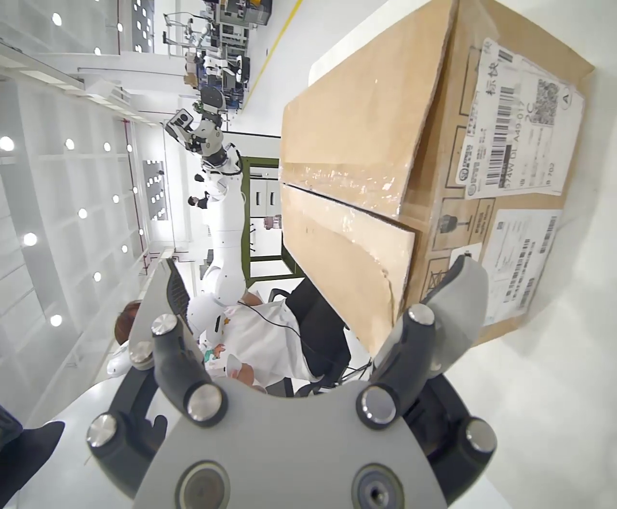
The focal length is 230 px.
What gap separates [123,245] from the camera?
6069 mm

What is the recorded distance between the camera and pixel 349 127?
0.19 metres

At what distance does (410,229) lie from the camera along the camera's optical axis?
146 mm

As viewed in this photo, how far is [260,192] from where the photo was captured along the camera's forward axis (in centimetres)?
200.4

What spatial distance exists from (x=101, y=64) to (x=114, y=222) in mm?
3557

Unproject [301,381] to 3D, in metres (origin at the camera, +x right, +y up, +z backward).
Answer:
(0.005, -0.656, -1.090)

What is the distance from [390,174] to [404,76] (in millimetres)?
57

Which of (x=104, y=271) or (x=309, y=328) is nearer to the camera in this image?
(x=309, y=328)

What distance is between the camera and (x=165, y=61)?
14.895ft

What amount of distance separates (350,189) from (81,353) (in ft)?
21.38

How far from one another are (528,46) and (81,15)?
7533 millimetres

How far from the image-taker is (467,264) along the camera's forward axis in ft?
0.28

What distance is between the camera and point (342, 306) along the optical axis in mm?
242

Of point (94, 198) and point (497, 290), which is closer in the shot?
point (497, 290)

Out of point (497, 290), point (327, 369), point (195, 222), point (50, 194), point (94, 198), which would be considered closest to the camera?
point (497, 290)

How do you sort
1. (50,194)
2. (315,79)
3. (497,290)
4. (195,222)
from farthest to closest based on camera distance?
(195,222), (50,194), (315,79), (497,290)

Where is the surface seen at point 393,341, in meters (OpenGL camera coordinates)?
(0.031, -0.032, -0.075)

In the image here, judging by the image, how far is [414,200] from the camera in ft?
0.46

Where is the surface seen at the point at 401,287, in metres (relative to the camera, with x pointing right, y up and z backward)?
(0.069, -0.029, -0.156)

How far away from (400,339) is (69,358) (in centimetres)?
640.5

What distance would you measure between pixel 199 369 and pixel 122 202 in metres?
7.86

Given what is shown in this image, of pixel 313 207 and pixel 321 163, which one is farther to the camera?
pixel 313 207

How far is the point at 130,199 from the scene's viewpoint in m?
6.47
